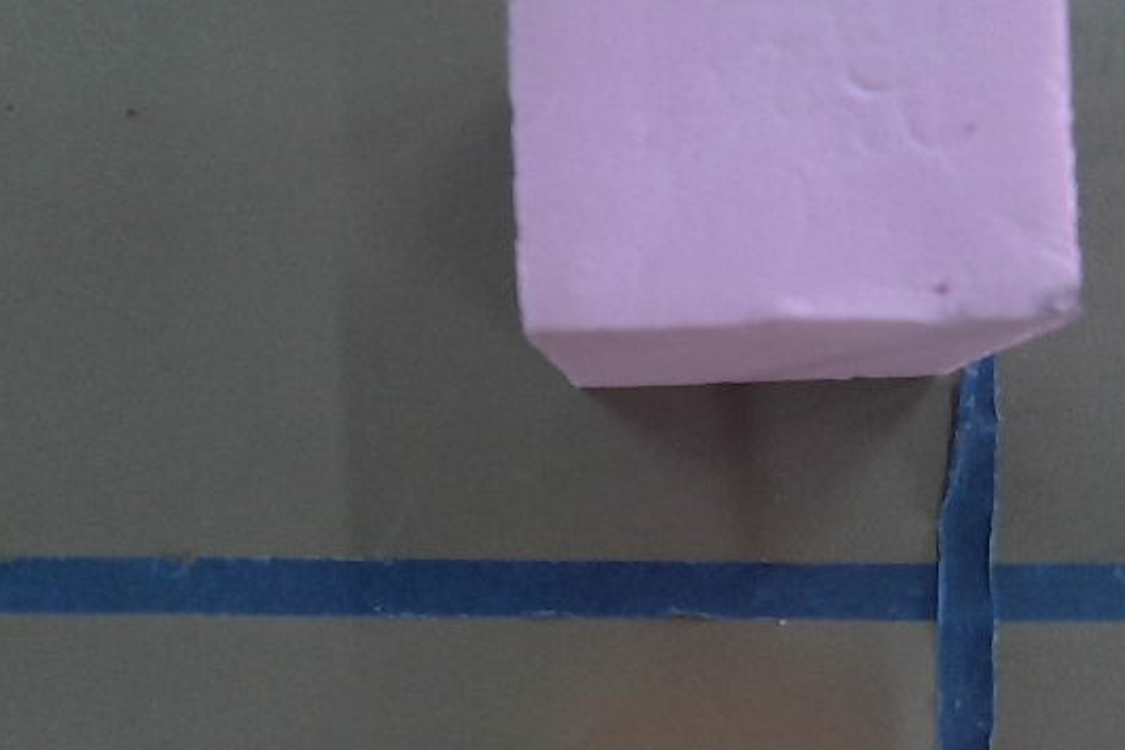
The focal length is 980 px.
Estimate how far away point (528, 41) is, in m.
0.109
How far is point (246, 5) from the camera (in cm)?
16.9
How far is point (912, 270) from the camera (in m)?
0.109
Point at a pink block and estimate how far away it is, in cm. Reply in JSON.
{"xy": [791, 170], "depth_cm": 10.9}
